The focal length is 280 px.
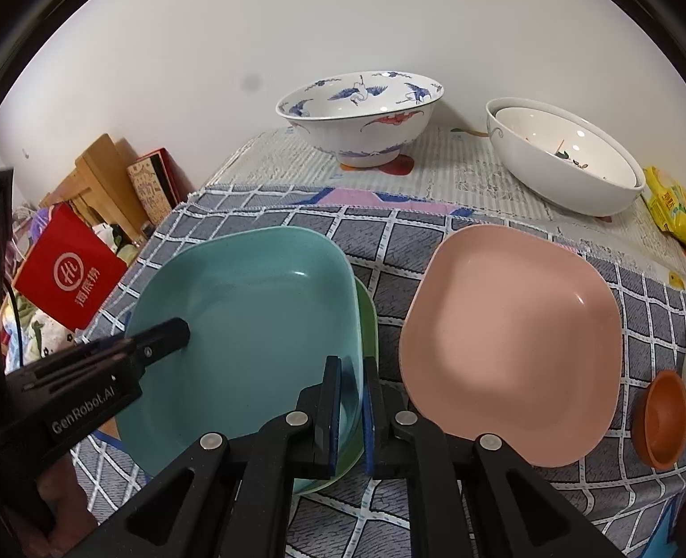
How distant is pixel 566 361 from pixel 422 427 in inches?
5.19

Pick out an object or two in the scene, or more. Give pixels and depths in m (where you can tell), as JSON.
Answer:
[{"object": "teal plate", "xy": [254, 321], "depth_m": 0.159}, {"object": "pink plate", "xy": [513, 338], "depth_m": 0.143}, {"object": "small brown dish", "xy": [659, 419]}, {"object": "green plate", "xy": [369, 321]}, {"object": "blue-crane bowl", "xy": [361, 116], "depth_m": 0.195}]

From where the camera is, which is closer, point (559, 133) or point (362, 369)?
point (362, 369)

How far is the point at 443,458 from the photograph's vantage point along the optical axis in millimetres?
56

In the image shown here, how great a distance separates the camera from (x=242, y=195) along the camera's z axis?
0.937 ft

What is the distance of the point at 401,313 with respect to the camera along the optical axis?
17.0 centimetres

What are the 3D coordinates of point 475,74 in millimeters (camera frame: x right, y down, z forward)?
(168, -268, 252)

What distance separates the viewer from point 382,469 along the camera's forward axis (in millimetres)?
60

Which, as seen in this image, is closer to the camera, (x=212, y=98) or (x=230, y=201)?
(x=230, y=201)

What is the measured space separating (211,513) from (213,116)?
562 mm

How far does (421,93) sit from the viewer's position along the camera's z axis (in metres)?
0.261

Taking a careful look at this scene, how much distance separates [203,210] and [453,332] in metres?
0.288

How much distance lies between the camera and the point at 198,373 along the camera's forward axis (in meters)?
0.150

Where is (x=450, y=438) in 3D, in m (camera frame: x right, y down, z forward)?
(0.032, 0.047, 0.067)

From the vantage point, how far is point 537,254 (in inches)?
6.14

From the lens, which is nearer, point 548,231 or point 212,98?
point 548,231

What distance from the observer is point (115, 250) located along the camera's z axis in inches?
27.92

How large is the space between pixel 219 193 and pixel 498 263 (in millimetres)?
302
